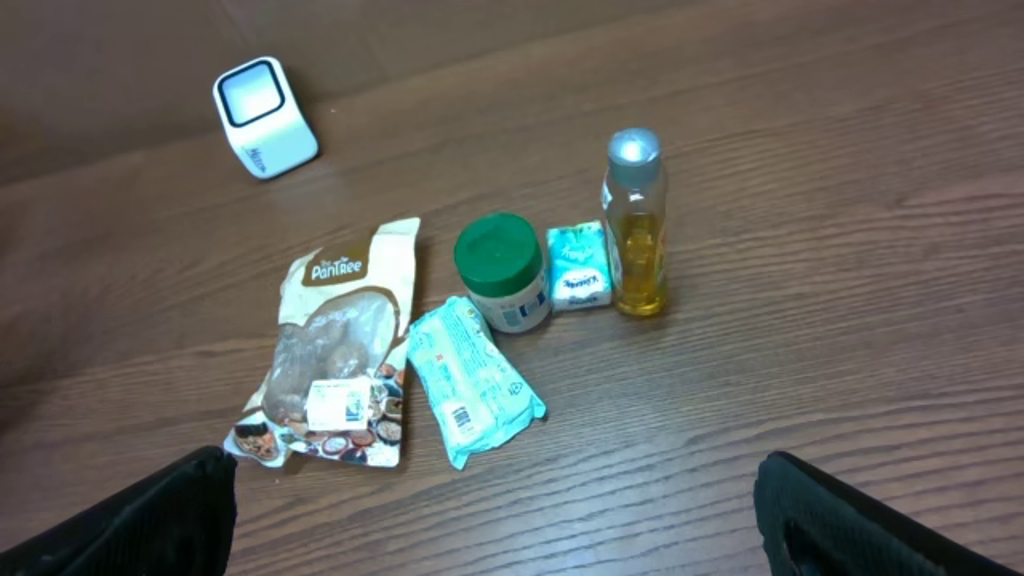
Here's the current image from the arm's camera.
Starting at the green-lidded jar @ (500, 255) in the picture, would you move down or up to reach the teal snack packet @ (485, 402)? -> down
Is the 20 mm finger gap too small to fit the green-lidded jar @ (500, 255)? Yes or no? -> yes
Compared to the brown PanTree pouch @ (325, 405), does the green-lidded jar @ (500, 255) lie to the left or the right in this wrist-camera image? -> right
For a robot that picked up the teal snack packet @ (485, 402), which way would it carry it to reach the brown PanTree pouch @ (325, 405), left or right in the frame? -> left
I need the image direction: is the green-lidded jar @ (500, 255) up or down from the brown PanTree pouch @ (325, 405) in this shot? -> up
